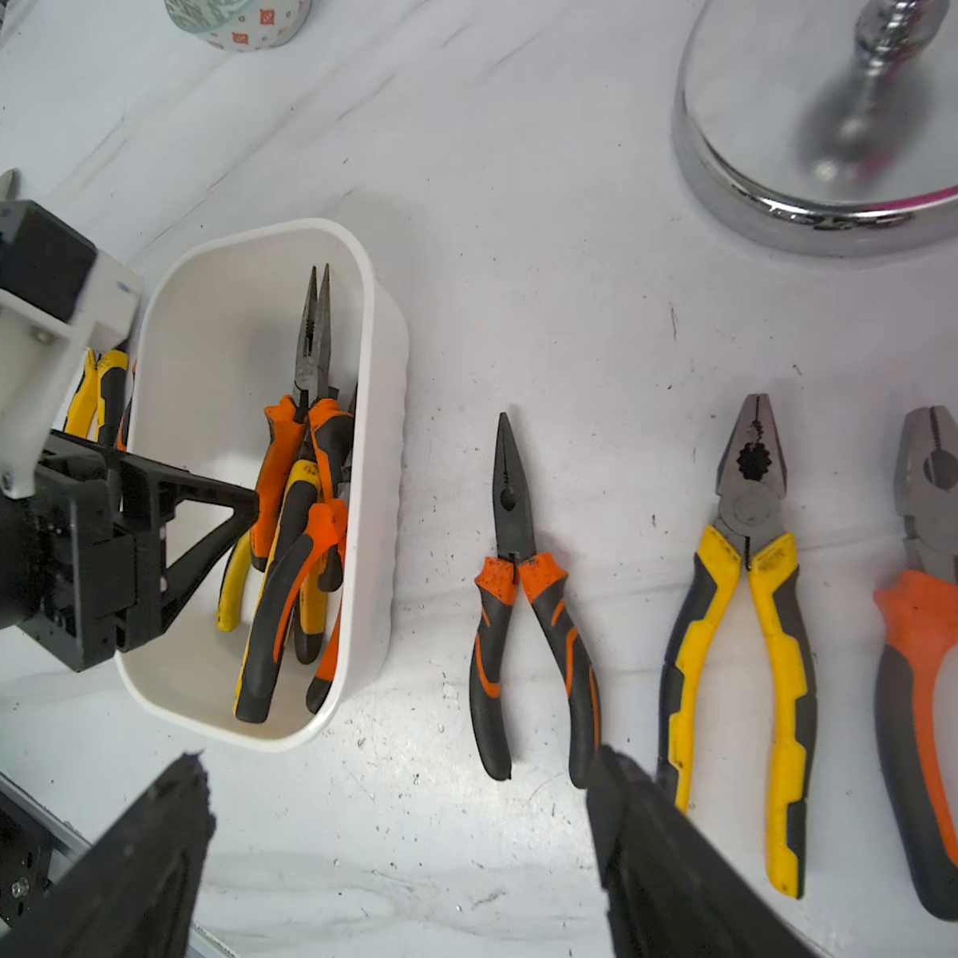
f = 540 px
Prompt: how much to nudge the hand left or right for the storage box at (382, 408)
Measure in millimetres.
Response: Left by 12 millimetres

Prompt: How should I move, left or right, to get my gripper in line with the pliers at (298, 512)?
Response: Left

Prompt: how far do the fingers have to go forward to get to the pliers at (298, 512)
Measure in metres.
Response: About 0.179 metres

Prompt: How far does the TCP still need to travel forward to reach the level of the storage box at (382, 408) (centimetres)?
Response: About 18.7 centimetres

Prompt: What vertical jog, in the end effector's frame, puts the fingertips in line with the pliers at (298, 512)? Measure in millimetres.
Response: Down by 51 millimetres

